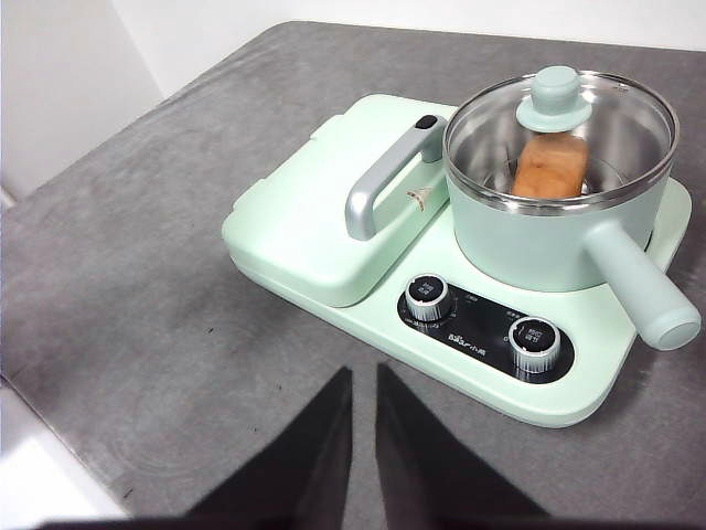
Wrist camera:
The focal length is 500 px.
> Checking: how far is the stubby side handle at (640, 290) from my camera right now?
Approximately 11.3 inches.
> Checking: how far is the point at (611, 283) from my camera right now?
Approximately 12.1 inches.
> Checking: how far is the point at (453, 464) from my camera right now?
Approximately 3.1 inches.
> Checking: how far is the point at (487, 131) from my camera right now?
Approximately 15.6 inches.
